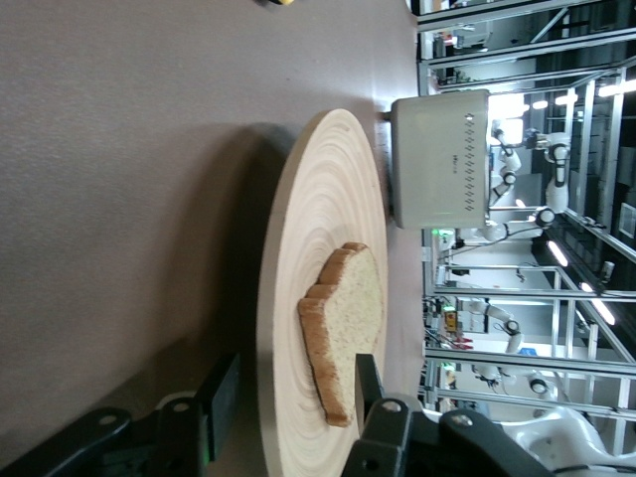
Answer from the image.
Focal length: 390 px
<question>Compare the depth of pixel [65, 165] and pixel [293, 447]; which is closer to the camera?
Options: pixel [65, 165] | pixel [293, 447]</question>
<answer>pixel [65, 165]</answer>
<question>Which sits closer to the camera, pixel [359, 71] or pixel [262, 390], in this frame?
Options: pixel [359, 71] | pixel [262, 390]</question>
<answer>pixel [262, 390]</answer>
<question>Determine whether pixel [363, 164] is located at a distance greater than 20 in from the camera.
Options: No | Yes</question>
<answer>No</answer>
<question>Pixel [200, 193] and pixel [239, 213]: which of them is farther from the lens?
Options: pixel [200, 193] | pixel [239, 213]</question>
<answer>pixel [239, 213]</answer>
